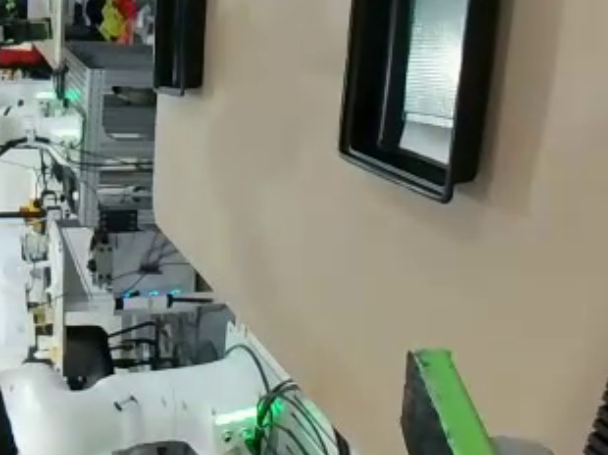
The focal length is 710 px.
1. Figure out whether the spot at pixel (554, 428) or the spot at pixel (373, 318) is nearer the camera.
The spot at pixel (554, 428), it seems.
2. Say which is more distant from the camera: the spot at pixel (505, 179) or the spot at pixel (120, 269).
That's the spot at pixel (120, 269).
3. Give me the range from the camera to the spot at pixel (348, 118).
The depth is 522 mm.
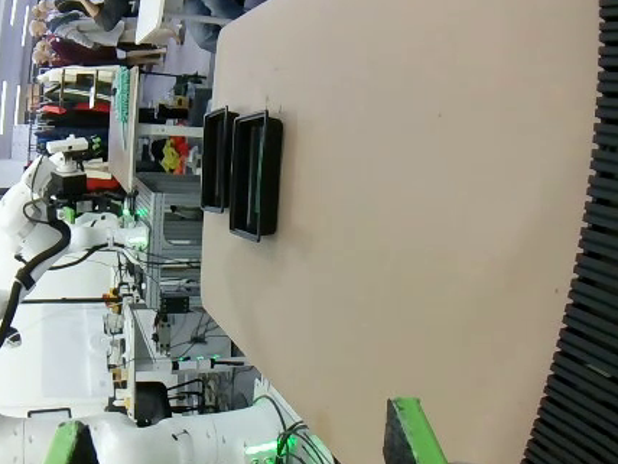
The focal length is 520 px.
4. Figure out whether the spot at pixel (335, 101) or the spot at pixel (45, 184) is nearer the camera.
The spot at pixel (335, 101), it seems.
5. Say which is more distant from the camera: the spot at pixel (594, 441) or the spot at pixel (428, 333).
That's the spot at pixel (428, 333).
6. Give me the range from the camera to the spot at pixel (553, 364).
The depth is 301 mm.
